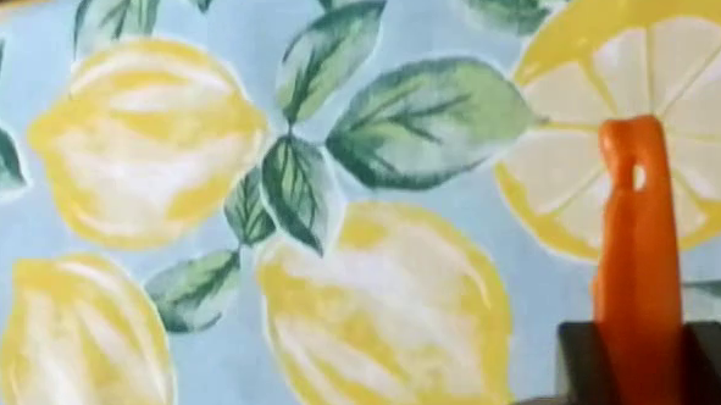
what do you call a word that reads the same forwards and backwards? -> It's called a palindrome.
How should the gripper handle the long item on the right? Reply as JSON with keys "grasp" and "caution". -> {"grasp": "close the jaws across the narrow width of the handle", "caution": "most of the item is out of view, so lift slowly and watch for it tipping"}
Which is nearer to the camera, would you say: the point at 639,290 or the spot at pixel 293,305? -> The point at 639,290
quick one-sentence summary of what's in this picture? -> A slightly blurry close view of a light blue lemon-and-leaf print, with an orange handle with a hole near its end at the lower right, next to dark blocky parts.
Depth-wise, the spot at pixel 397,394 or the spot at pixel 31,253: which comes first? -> The spot at pixel 397,394
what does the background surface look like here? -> It's a light blue surface printed with yellow lemons and green leaves.
